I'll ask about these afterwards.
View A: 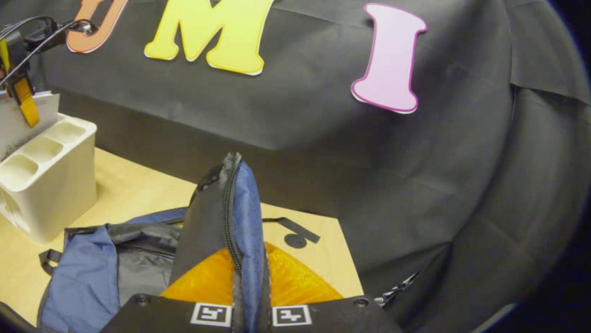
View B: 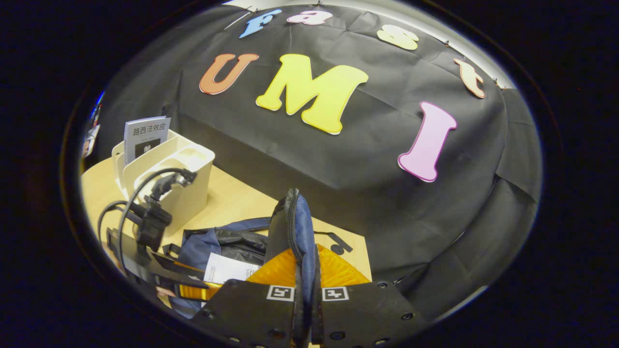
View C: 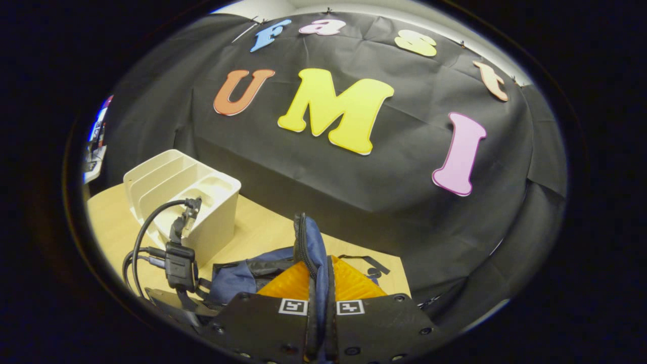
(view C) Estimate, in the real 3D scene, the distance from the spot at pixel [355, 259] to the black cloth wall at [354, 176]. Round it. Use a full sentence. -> The estimated distance from the black cloth wall at [354, 176] to the spot at pixel [355, 259] is 33 cm.
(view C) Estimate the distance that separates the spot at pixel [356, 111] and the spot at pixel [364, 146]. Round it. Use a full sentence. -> As the crow flies, the spot at pixel [356, 111] to the spot at pixel [364, 146] is 14 cm.
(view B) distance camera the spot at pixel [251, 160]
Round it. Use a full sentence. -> Looking through the camera, the spot at pixel [251, 160] is about 58 cm away.
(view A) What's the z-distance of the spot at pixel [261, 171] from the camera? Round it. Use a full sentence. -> The estimated depth of the spot at pixel [261, 171] from the camera is 57 cm.
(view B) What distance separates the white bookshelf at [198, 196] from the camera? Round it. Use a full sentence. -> The white bookshelf at [198, 196] lies at roughly 34 cm from the camera.
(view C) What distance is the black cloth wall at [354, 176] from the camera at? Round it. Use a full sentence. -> The distance from the camera to the black cloth wall at [354, 176] is 50 cm.
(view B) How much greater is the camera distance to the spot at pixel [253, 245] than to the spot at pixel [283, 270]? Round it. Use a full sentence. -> Along the optical axis, the spot at pixel [253, 245] is offset behind the spot at pixel [283, 270] by 23 cm.
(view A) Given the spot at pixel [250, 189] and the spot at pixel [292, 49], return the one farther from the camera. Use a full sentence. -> As for the spot at pixel [250, 189] and the spot at pixel [292, 49], the farther away is the spot at pixel [292, 49].
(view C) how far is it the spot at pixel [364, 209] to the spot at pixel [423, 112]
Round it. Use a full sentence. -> Measured in 3D, the distance from the spot at pixel [364, 209] to the spot at pixel [423, 112] is 42 cm.
